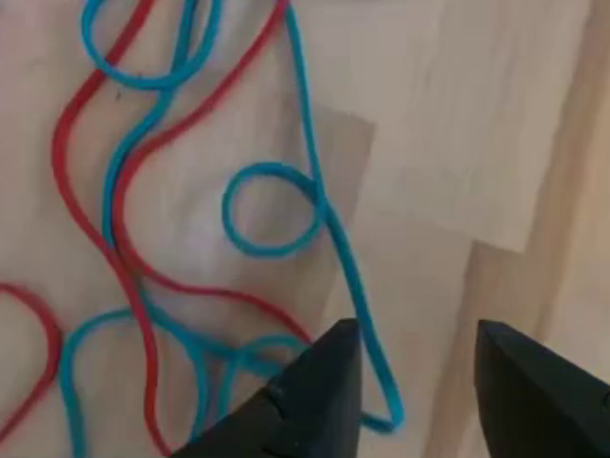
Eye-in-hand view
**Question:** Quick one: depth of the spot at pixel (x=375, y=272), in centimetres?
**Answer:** 13 centimetres

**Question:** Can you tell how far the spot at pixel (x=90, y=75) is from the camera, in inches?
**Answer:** 5 inches

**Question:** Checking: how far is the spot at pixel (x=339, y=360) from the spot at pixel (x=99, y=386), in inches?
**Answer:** 3 inches

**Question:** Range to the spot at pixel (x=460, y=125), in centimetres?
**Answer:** 14 centimetres

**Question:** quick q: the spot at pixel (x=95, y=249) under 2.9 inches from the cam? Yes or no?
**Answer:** no

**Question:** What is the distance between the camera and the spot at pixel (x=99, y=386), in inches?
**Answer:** 5 inches

